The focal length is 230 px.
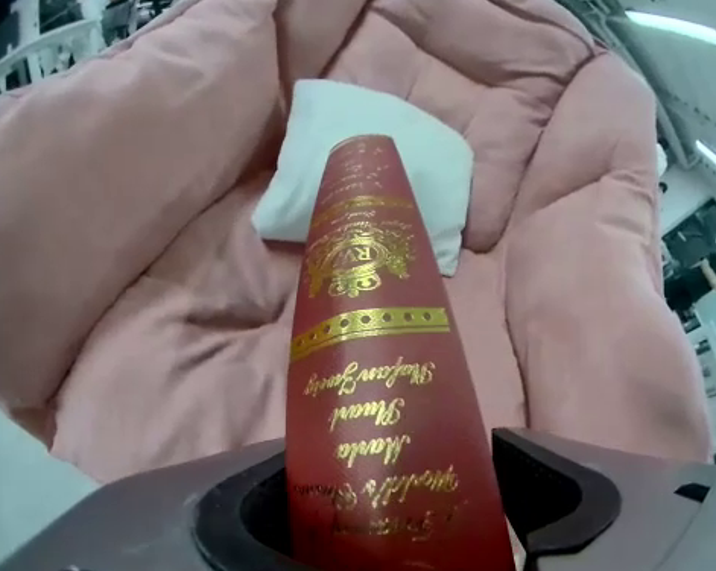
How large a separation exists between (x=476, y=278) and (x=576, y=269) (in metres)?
0.123

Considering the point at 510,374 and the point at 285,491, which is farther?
the point at 510,374

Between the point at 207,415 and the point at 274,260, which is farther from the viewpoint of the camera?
the point at 274,260

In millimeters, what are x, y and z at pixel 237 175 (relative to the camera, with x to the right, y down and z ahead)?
(-128, -117, 233)

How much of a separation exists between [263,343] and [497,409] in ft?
0.737

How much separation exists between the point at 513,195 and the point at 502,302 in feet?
0.575

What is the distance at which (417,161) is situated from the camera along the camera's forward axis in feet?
0.730

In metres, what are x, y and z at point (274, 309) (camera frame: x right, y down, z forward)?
(-0.078, 0.021, 0.216)

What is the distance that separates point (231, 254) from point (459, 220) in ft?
0.800

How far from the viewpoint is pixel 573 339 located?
14.5cm

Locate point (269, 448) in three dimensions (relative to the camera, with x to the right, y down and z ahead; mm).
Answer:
(-31, 50, 63)

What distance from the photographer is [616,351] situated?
0.106 m

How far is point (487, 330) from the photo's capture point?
0.228 meters

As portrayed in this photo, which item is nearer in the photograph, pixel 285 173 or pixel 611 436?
pixel 611 436

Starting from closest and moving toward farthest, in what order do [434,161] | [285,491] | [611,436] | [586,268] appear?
[285,491] → [611,436] → [586,268] → [434,161]

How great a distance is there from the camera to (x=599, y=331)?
125 millimetres

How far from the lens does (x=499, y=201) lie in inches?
11.51

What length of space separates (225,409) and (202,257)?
128 mm

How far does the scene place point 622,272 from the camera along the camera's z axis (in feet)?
0.416

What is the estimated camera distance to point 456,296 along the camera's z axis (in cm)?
25.4

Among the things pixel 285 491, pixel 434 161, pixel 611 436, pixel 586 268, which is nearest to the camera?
pixel 285 491

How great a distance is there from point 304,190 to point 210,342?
14.7 cm

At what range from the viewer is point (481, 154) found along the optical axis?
28.7 centimetres
